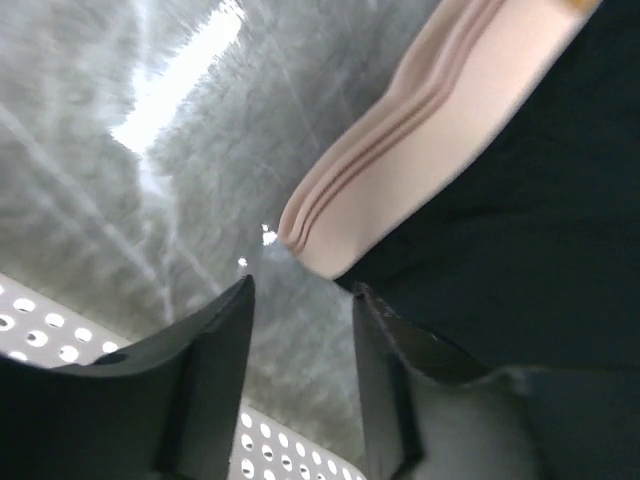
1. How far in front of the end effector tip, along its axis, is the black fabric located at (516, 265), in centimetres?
I'd say 1.8 centimetres.
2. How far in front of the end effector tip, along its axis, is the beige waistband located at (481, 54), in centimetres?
I'd say 4.2 centimetres.
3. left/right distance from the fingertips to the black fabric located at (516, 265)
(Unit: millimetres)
Roughly 90 millimetres to the right for the black fabric located at (516, 265).
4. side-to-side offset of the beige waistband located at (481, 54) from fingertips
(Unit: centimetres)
5.6 centimetres to the right or so.
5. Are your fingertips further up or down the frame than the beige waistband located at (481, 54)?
The fingertips are further down in the frame.
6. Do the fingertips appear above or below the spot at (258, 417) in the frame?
The fingertips appear above the spot at (258, 417) in the frame.
